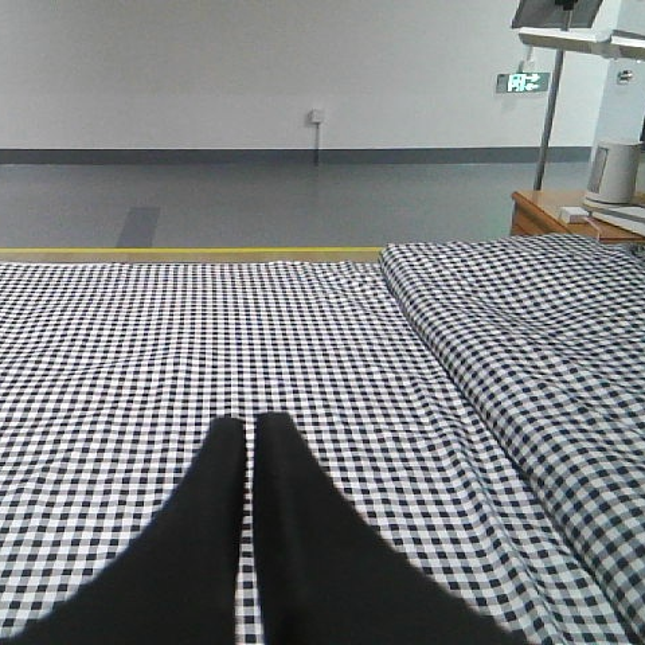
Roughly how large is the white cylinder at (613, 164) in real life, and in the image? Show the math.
Actual span ≈ 17.1 cm
Endpoints: (608, 203), (617, 141)
Span in the image = √((617 - 608)² + (203 - 141)²) = 63 px
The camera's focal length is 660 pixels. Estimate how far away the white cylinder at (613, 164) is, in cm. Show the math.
Depth = focal length × actual span / span in the image = 660 × 17.1 / 63 = 179.1 cm
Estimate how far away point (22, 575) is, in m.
0.682
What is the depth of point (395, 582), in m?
0.068
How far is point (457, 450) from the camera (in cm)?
86.5
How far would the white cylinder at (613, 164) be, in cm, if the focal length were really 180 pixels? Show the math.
Depth = focal length × actual span / span in the image = 180 × 17.1 / 63 = 48.9 cm
